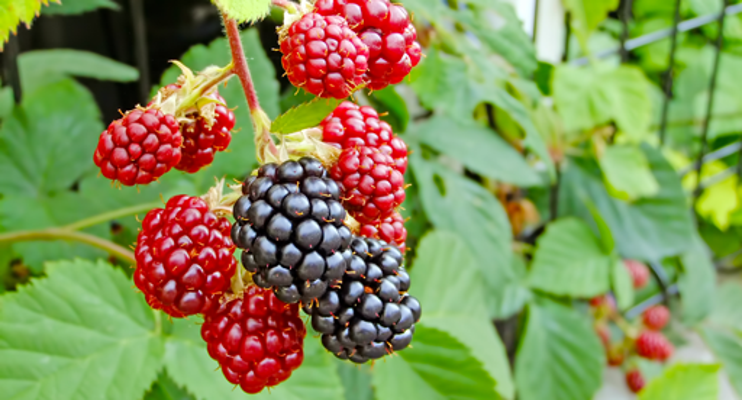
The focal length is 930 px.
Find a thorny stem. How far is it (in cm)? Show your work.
Location: (248, 86)
Edge pixels: (225, 13), (271, 152)
Apparent span = √((271 − 225)² + (152 − 13)²) = 146 px
Real span ≈ 2.8 cm
Depth = focal length × real span ÷ apparent span = 930 × 2.8 ÷ 146 = 17.8 cm
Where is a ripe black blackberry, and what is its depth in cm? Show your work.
Location: (292, 229)
Edge pixels: (281, 164), (305, 302)
Apparent span = √((305 − 281)² + (302 − 164)²) = 140 px
Real span ≈ 2.5 cm
Depth = focal length × real span ÷ apparent span = 930 × 2.5 ÷ 140 = 16.6 cm
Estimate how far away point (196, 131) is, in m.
0.186
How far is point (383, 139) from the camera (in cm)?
18.4
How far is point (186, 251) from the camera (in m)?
0.173
